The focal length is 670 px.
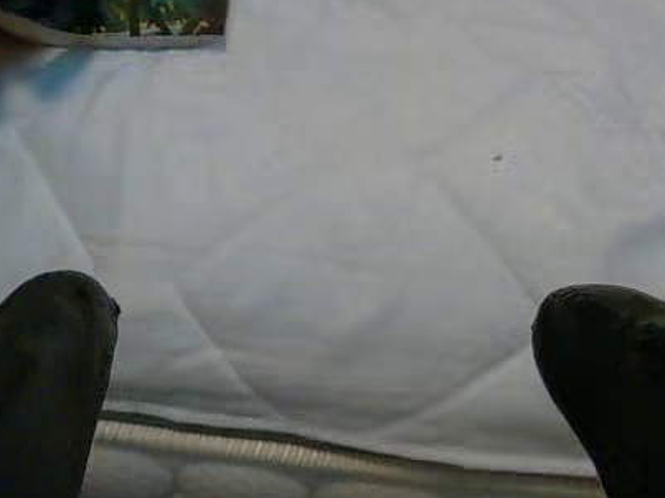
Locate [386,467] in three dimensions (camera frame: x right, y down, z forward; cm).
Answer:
(2.5, 10.4, 32.2)

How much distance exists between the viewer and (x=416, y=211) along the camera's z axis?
0.301m

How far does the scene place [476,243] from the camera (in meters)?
0.298

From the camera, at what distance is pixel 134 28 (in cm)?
34.8

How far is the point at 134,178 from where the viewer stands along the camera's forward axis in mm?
304

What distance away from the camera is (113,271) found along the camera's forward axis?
11.44 inches

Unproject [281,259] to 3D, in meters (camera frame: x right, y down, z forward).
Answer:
(-0.023, 0.005, 0.292)

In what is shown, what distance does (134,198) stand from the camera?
0.300 meters

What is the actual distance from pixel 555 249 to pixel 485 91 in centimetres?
8.9

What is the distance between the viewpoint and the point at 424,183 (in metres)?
0.307

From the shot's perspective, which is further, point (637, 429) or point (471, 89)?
point (471, 89)

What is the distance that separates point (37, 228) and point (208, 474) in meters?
0.147

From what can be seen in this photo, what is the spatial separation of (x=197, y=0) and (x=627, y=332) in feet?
1.106

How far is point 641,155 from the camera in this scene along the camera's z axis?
0.318 meters

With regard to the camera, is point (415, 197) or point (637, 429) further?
point (415, 197)

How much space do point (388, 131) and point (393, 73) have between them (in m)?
0.040

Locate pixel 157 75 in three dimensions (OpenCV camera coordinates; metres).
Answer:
(-0.089, -0.088, 0.336)

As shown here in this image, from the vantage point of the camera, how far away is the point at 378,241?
0.296m

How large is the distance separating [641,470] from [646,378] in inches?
0.46
